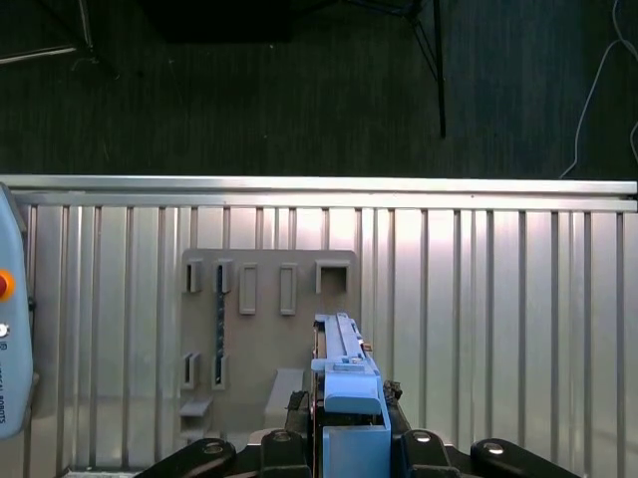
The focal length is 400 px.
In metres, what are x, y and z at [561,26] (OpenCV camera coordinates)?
(0.829, -0.743, 1.332)

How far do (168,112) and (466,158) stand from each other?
100.1cm

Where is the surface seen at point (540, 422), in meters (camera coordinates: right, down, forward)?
(0.267, 0.216, 0.469)

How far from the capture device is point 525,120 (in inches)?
51.68

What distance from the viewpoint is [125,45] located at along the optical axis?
51.70 inches

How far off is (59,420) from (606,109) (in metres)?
1.682

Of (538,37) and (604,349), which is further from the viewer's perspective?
(538,37)

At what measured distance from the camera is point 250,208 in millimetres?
478

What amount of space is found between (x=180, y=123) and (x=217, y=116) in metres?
0.126

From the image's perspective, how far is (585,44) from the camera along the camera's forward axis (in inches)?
52.36

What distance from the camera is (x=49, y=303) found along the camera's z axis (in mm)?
475

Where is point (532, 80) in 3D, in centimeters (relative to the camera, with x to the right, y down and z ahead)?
(72.3, -55.4, 132.0)

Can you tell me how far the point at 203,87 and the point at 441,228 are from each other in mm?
1110

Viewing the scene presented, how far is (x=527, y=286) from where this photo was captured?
1.554 feet

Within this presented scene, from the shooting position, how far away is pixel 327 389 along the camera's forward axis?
0.129m

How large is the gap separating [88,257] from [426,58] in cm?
120.4

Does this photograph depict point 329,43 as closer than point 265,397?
No

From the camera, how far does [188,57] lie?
1.312 meters

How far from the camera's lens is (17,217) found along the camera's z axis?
446 millimetres

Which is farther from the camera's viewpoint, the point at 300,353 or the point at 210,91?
the point at 210,91

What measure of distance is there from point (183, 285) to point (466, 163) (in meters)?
1.115
